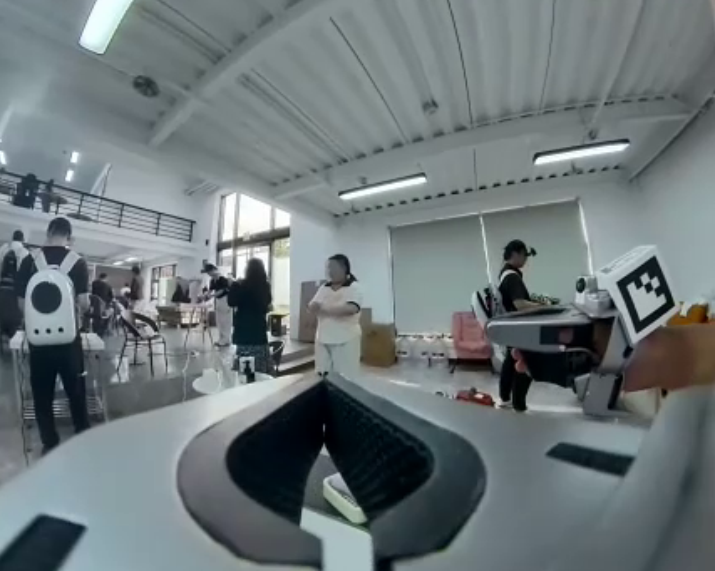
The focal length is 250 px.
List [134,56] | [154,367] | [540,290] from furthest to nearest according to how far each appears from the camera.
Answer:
[540,290] → [154,367] → [134,56]

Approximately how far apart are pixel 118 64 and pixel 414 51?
224.2 centimetres

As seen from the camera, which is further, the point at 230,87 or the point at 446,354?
the point at 446,354

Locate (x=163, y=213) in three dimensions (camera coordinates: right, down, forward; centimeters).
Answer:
(-379.0, -132.8, 394.6)

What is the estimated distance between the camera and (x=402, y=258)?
463.6 cm

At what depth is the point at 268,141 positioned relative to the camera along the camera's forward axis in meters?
2.315

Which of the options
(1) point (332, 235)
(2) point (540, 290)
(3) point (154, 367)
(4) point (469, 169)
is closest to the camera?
(3) point (154, 367)

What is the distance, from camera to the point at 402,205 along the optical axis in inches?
176.23

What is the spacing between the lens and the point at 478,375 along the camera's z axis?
3.412 m

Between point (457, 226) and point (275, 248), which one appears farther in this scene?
point (275, 248)

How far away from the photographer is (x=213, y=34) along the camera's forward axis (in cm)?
98.4

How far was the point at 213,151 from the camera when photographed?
7.737 feet

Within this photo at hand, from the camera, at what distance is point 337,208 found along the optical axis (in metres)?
4.606

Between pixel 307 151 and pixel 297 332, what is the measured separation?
3.495 metres

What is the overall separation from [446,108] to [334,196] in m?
2.394

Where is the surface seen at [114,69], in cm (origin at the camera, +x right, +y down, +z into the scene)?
(-180.7, -159.6, 94.9)

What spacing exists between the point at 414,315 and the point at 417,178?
258.2 cm

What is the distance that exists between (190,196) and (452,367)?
5.780 metres

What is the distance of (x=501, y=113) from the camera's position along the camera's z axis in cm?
201.3

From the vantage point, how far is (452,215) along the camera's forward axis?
13.767ft

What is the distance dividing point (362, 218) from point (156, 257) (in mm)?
4197

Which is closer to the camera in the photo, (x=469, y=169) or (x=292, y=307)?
(x=469, y=169)

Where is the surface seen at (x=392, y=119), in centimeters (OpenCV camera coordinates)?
(38.2, -157.4, 212.7)
